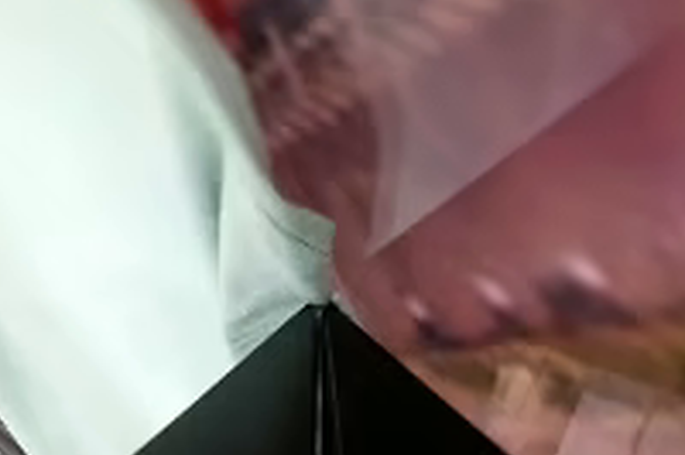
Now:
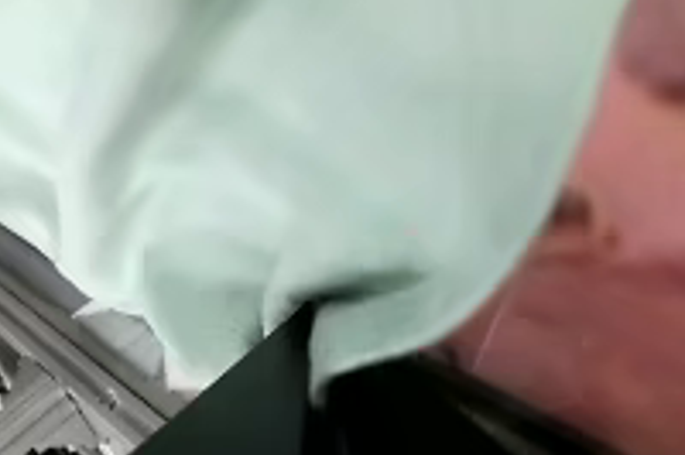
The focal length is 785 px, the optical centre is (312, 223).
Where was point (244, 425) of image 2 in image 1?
on the gripper
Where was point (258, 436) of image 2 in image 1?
on the gripper
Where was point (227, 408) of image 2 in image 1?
on the gripper
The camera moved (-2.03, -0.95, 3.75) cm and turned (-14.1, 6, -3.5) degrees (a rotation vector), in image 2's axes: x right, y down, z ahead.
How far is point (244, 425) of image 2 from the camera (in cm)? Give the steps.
In image 1: it moves with the camera, so can't triangulate
Estimated depth ≈ 13.0 cm
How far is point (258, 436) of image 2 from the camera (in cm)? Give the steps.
In image 1: it moves with the camera, so can't triangulate
Estimated depth ≈ 12.8 cm
